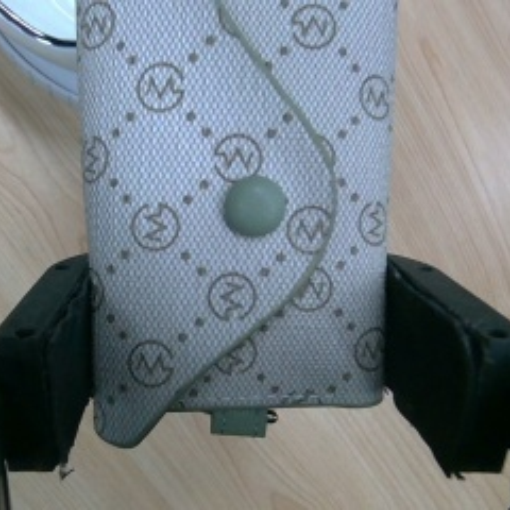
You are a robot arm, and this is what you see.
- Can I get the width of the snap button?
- Around 0.010 m.
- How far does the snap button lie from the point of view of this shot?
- Around 0.080 m.
